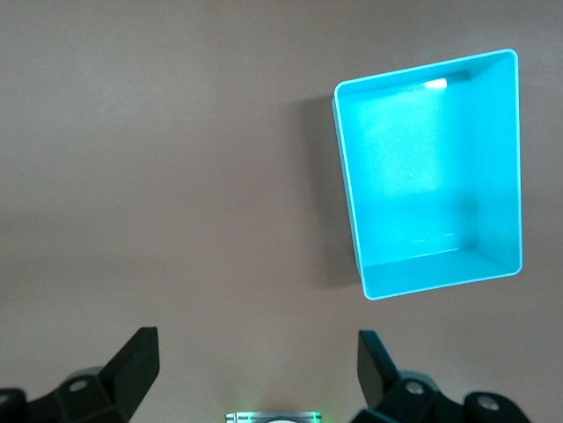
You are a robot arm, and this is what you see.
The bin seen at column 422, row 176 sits 574 mm from the camera.
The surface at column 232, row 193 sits 586 mm from the camera.
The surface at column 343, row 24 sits 526 mm from the camera.
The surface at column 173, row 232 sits 601 mm from the camera.
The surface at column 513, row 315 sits 633 mm from the camera.
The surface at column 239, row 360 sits 657 mm from the camera.
